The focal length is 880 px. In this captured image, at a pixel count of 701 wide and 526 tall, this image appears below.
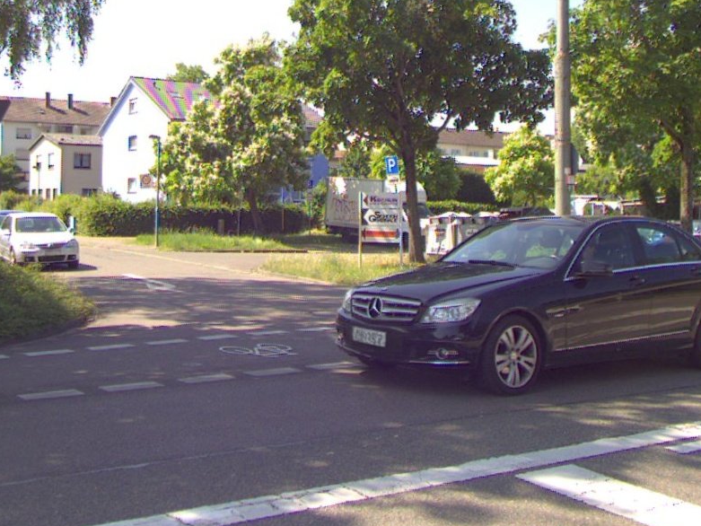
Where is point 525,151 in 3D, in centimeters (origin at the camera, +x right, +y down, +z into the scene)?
(1013, -643, 5383)

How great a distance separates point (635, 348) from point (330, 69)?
51.5 feet

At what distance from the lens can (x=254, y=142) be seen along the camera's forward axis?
38.1m

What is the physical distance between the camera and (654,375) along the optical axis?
329 inches

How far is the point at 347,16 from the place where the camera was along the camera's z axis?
23114 millimetres

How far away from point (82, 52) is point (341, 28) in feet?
26.2

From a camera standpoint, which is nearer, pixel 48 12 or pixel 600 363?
pixel 600 363

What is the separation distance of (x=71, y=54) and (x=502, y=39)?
12.0 metres

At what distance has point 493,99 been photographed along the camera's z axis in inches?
1056

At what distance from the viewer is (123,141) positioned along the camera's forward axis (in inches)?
2357

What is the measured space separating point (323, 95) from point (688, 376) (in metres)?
15.7

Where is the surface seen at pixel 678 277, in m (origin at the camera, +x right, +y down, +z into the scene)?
(2.96, 0.11, 8.64)

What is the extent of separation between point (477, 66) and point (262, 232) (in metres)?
18.6

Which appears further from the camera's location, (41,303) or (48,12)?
(48,12)

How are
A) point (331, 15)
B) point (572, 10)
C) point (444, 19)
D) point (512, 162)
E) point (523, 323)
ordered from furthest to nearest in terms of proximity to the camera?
point (512, 162) → point (444, 19) → point (331, 15) → point (572, 10) → point (523, 323)

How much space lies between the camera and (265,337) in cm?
1014

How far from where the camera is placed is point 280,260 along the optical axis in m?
22.9

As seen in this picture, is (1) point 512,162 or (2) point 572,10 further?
(1) point 512,162

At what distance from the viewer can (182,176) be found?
39.8 meters

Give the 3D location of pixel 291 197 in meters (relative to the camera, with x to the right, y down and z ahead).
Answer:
(-3.47, -3.58, 50.50)

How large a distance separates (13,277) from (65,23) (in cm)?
789

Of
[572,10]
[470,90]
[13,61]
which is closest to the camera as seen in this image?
[13,61]

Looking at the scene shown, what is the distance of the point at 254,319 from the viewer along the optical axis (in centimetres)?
1190
